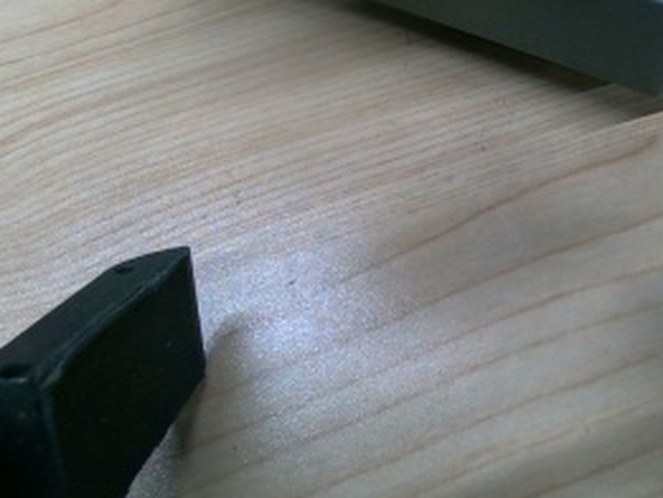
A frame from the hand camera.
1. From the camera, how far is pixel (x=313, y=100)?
6.8 inches
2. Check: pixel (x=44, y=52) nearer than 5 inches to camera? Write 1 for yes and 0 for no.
0
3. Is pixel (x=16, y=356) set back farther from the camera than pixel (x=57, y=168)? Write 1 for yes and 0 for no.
0
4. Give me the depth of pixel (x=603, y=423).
4.7 inches
